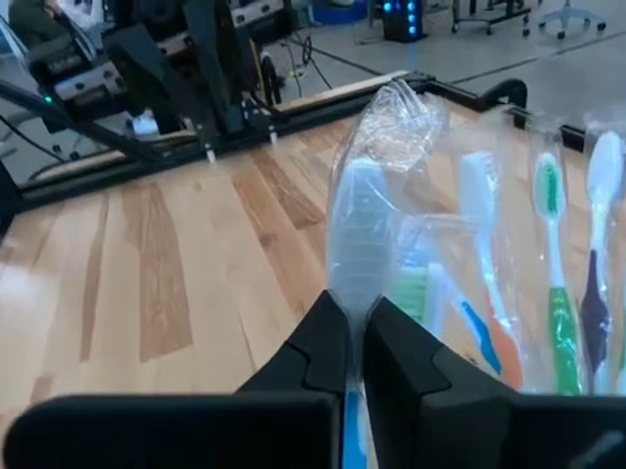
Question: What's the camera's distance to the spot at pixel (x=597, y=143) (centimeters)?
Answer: 19.6 cm

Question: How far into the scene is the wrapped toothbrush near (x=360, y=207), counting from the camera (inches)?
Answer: 3.7 in

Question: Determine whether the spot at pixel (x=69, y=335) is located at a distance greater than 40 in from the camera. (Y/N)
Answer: N

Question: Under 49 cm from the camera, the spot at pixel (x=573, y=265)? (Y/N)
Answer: Y

